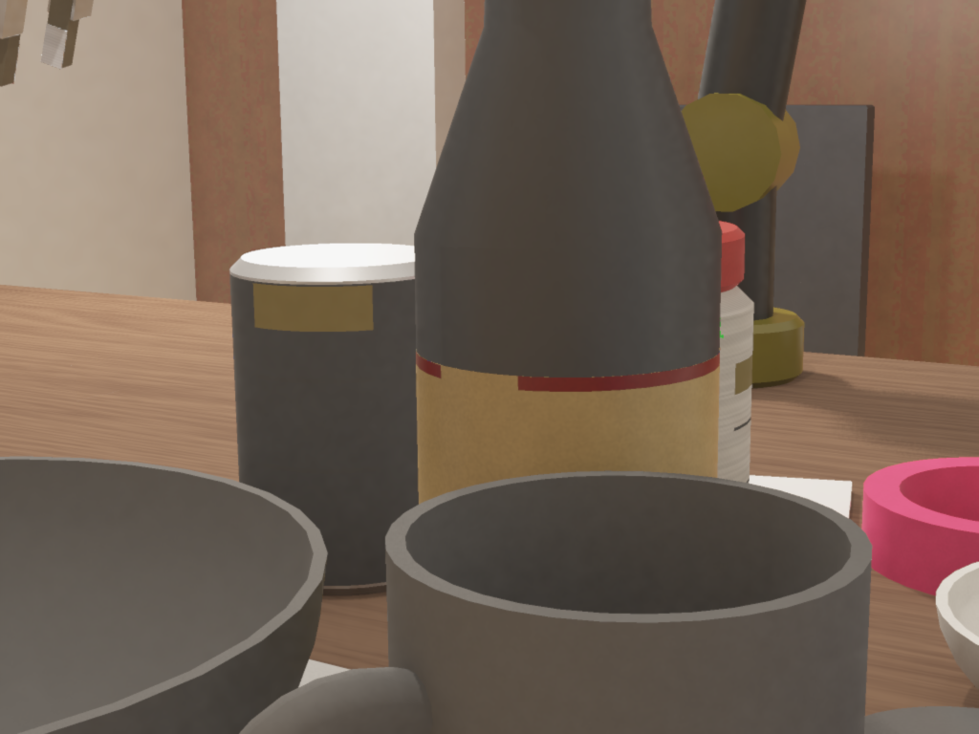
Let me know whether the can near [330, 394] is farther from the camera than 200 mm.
Yes.
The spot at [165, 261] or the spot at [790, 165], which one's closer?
The spot at [790, 165].
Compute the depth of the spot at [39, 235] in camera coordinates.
~3761 mm.
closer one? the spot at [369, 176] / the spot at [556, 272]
The spot at [556, 272].
